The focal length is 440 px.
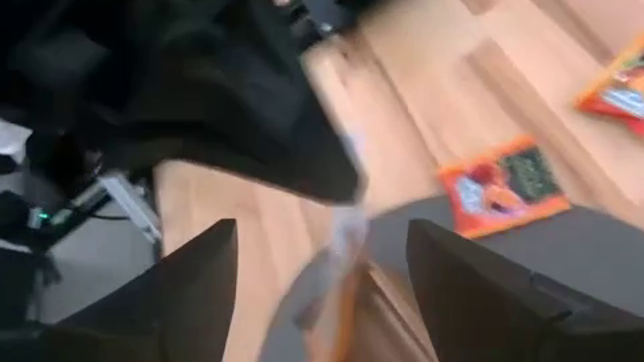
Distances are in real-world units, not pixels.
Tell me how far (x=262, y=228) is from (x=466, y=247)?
37.8 centimetres

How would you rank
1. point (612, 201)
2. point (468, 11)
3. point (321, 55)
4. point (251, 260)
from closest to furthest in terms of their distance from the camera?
point (612, 201) < point (468, 11) < point (251, 260) < point (321, 55)

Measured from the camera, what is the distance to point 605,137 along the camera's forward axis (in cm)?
32.0

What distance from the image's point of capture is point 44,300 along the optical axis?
6.679 feet

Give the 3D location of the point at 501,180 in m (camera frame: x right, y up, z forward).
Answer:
(0.135, 0.001, 0.342)

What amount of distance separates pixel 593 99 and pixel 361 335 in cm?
24.6

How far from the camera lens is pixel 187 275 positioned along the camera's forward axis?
7.2 cm

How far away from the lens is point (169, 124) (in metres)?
0.118

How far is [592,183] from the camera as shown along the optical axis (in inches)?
12.45

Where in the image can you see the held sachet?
(337, 288)

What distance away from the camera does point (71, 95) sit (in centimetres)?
10.5

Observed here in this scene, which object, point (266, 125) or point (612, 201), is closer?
point (266, 125)

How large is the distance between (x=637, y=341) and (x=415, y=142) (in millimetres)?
353

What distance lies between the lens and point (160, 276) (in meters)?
0.071

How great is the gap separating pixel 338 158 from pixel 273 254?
1.037ft

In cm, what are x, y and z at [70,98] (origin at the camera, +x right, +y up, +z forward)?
(-6.5, 2.1, 10.6)

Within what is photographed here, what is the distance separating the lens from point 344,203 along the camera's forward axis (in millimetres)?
136

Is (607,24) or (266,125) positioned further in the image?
(607,24)
